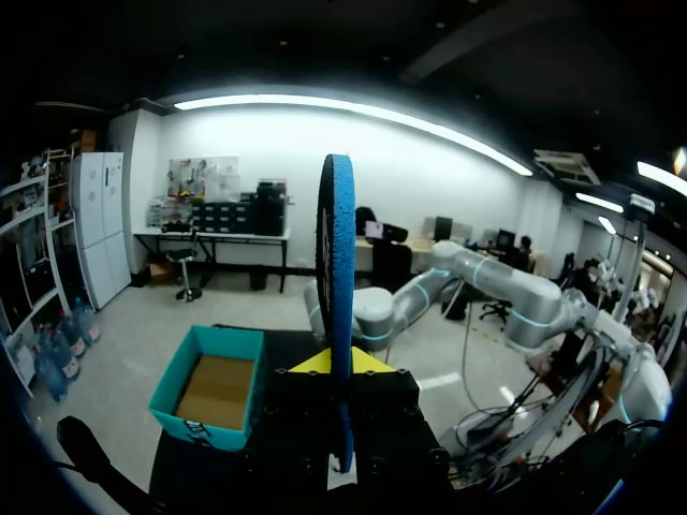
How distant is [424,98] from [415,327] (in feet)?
10.01

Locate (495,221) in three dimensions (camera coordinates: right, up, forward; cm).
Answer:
(296.3, 82.0, 368.6)

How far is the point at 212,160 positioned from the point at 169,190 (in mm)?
865

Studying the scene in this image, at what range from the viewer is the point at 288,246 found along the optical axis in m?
3.18

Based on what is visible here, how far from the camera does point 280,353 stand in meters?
0.86

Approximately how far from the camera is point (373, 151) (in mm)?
2967

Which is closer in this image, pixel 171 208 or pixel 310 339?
pixel 310 339

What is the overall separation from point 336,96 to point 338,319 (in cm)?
291.5

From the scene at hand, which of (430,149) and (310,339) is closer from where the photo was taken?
(310,339)

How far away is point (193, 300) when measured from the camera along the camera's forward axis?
2301 millimetres

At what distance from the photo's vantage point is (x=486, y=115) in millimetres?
2500

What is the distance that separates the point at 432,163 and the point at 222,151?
3.17 metres

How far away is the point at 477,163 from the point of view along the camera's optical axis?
327.1 centimetres

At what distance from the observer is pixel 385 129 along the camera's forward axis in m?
2.89

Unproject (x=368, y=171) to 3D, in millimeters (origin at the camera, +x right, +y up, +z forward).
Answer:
(349, 1320, 3049)

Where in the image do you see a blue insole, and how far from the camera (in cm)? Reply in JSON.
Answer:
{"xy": [340, 247], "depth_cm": 7.5}

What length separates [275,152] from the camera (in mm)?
2748

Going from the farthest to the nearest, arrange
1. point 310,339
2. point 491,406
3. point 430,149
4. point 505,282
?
point 430,149 → point 491,406 → point 310,339 → point 505,282
